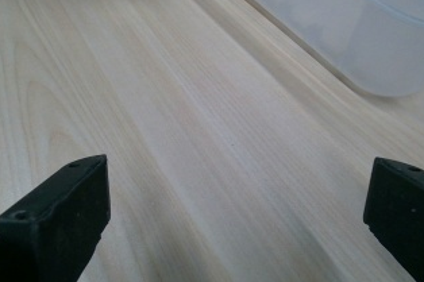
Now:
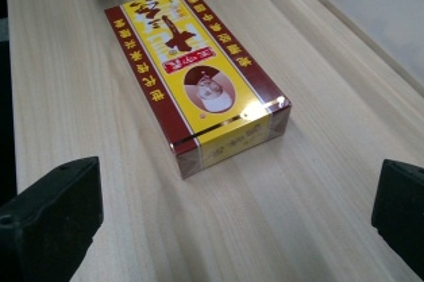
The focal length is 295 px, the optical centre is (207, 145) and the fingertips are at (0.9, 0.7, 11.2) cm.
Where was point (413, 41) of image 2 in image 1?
[317, 21]
